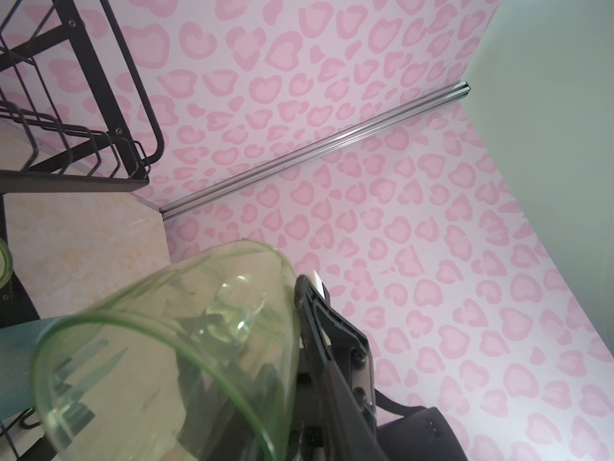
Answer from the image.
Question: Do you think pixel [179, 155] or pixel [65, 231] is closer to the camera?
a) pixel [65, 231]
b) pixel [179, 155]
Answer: a)

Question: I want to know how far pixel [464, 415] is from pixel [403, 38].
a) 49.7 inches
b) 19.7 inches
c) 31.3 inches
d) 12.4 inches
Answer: c)

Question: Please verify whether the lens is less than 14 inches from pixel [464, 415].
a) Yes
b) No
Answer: b)

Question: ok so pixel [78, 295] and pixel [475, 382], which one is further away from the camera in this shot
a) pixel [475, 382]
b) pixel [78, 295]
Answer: a)

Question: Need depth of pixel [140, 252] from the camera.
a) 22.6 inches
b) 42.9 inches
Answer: a)

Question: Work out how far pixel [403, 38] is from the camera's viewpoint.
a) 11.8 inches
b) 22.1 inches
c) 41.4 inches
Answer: b)

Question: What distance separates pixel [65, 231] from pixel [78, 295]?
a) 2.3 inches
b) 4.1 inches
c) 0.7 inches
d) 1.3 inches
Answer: b)

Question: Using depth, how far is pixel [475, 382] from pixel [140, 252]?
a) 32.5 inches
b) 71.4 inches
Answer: a)

